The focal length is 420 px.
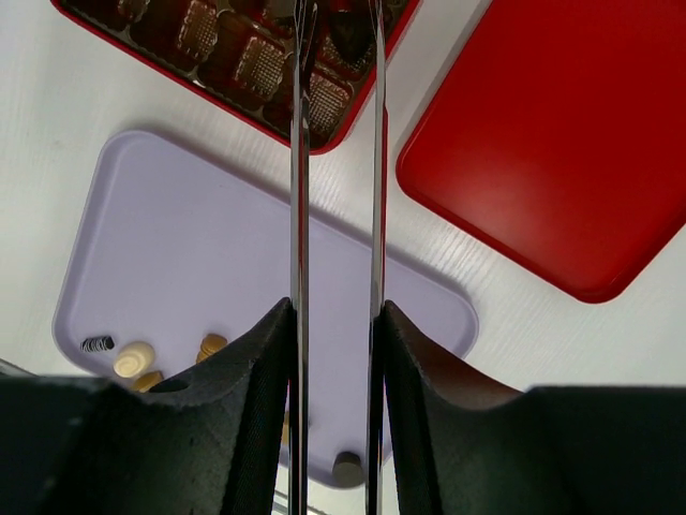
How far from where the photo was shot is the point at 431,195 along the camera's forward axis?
294 mm

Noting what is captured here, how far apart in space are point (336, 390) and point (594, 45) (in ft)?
1.008

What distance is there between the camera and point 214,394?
0.070 m

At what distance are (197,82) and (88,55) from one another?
11.5cm

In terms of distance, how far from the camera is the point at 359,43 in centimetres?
25.0

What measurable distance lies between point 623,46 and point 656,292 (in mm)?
172

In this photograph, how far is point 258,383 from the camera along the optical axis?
0.286 feet

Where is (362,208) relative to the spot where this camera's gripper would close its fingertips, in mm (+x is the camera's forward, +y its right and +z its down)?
(154, 16, -53)

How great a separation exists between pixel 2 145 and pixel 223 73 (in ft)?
0.627

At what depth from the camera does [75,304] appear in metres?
0.353

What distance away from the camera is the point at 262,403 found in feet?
0.298

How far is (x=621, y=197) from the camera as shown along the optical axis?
282 millimetres

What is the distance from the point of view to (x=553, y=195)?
0.938 ft

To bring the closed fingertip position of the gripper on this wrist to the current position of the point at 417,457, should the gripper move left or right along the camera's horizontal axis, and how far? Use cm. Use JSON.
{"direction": "right", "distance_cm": 1.7}

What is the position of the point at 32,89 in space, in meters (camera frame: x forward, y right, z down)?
(0.297, -0.223, -0.120)

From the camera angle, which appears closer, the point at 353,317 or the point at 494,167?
the point at 494,167

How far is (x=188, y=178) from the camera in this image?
307mm

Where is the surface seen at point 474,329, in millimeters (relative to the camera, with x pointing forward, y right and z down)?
(320, 99, 56)

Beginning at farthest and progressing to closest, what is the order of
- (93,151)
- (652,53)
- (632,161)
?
1. (93,151)
2. (632,161)
3. (652,53)

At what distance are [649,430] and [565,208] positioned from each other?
291 millimetres

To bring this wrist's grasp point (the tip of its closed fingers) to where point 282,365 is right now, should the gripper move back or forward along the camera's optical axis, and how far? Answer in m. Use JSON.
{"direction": "back", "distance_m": 0.033}

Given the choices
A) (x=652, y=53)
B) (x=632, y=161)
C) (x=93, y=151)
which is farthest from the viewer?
(x=93, y=151)

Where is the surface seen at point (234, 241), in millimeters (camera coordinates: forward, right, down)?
(320, -84, -12)

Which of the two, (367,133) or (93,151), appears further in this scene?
(93,151)

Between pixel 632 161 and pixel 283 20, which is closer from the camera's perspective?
pixel 283 20

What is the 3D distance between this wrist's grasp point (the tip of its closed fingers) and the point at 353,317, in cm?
18.5

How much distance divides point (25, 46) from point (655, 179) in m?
0.438
